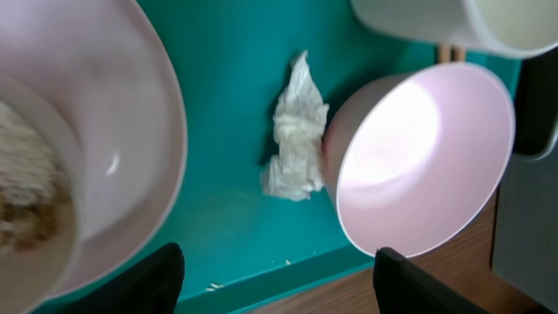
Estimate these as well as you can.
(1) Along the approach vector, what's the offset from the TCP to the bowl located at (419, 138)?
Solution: 116 mm.
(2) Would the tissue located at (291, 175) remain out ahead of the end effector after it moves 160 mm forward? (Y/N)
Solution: N.
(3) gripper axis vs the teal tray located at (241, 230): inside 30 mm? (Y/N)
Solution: N.
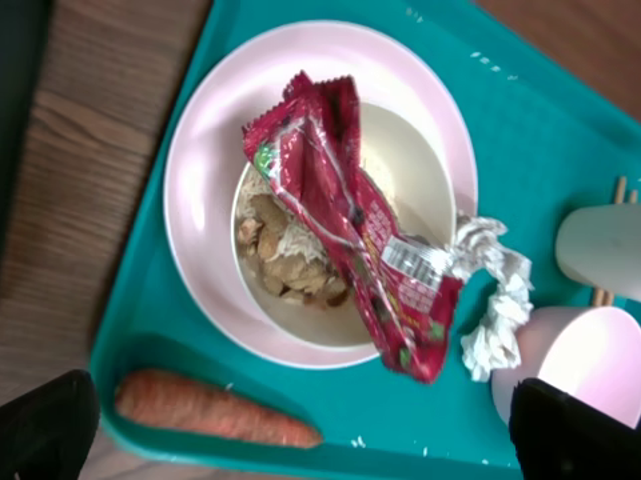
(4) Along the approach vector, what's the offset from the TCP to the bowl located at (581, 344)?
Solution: 181 mm.
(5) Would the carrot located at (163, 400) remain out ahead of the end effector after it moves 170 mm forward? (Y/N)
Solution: N.
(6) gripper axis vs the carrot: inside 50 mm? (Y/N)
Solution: N.
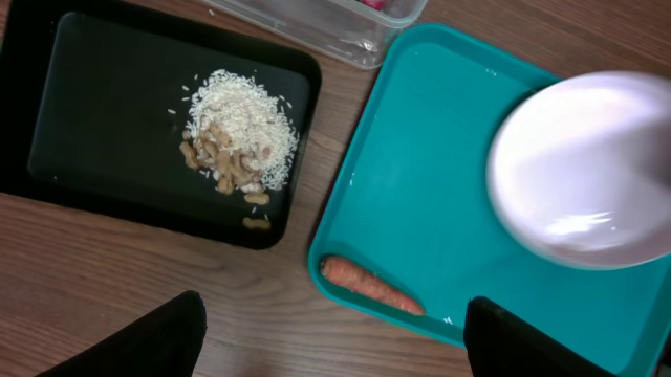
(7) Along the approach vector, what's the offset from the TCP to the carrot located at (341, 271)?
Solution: 193 mm.
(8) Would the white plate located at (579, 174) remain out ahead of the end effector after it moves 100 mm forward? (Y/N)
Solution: Y.
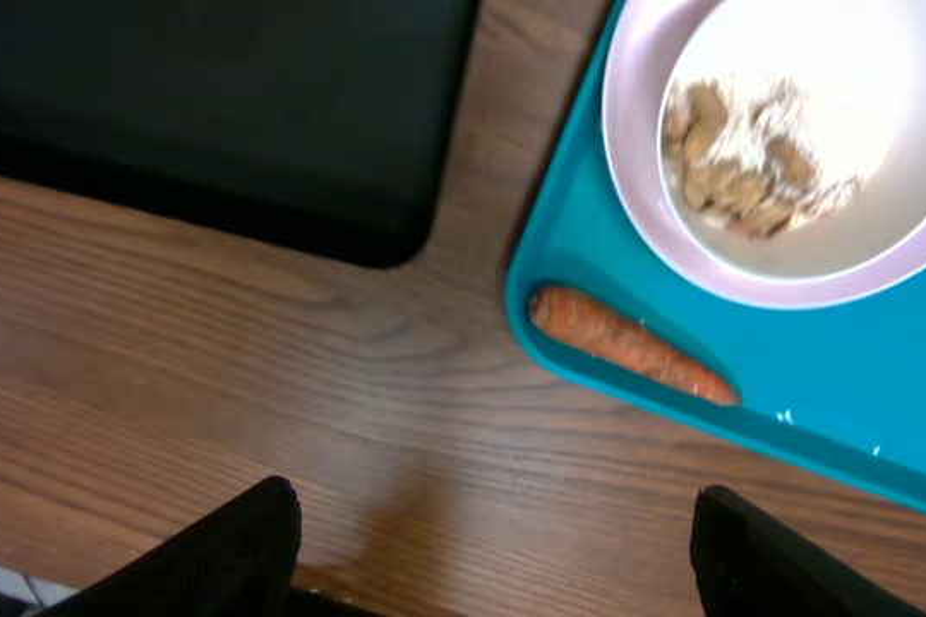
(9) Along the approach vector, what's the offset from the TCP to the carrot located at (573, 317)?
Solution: 164 mm.
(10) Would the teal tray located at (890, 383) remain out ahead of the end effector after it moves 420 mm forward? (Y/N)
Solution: N.
